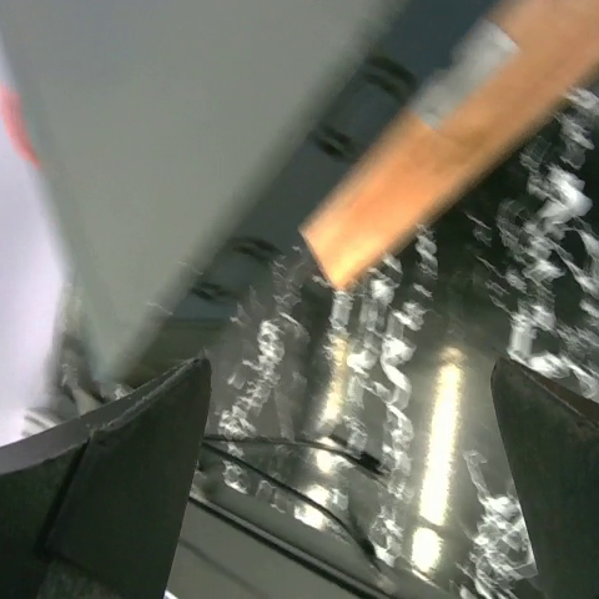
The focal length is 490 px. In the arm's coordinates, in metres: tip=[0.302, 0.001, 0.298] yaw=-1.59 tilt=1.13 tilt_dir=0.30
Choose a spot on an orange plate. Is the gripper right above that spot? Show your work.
Orange plate: at (477, 137)
Spot straight below the gripper: (558, 377)
Error right in the image ≈ -0.048 m
Error up in the image ≈ 0.211 m
Image right, in the arm's axes = (cos(yaw), sin(yaw)) = (cos(-1.59), sin(-1.59)) = (-0.019, -1.000)
Image up, in the arm's axes = (-sin(yaw), cos(yaw)) = (1.000, -0.019)
Move = error right × image right + error up × image up = -0.048 × (-0.019, -1.000) + 0.211 × (1.000, -0.019) = (0.212, 0.044) m
Target = tip + move = (0.302, 0.001) + (0.212, 0.044) = (0.514, 0.045) m
Length of the move = √(0.212² + 0.044²) = 0.217 m
Lined up (within 0.02 m)? 0.217 ≥ 0.02, so no
